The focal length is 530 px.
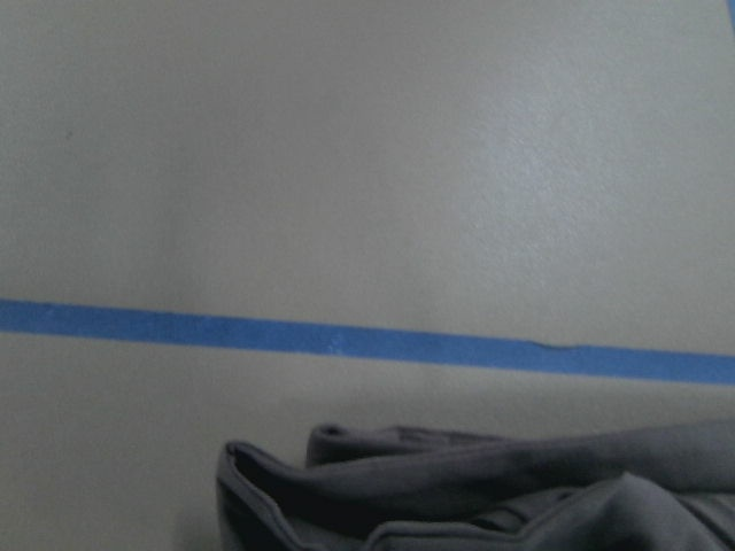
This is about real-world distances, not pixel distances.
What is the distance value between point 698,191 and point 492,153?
0.262 feet

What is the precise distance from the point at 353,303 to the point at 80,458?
94mm

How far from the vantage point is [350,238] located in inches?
7.29

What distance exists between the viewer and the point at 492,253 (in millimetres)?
187

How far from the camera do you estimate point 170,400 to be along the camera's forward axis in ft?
0.539

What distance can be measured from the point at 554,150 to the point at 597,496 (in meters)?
0.122

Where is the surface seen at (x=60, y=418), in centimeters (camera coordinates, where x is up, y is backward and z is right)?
(-4.2, -16.0, -9.3)

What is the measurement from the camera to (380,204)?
19.0 cm

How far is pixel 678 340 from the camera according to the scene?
0.597ft

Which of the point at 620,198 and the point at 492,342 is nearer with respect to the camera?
the point at 492,342

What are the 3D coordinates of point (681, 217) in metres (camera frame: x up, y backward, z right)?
(0.023, -0.197, 0.116)

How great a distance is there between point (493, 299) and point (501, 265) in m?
0.013

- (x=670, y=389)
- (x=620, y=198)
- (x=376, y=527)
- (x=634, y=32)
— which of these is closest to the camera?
(x=376, y=527)

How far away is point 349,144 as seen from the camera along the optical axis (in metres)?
0.197

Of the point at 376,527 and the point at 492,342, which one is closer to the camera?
the point at 376,527

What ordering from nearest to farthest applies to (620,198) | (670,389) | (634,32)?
(670,389) < (620,198) < (634,32)

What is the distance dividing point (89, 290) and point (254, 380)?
62 mm

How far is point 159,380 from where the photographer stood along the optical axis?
0.166 m

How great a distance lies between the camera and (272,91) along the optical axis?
0.202 m

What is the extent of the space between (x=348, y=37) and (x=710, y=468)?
199mm

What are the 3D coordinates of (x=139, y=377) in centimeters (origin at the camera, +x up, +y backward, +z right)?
(-3.1, -16.6, -7.1)

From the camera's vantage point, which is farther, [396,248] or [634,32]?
[634,32]

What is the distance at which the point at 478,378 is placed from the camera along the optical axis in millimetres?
173
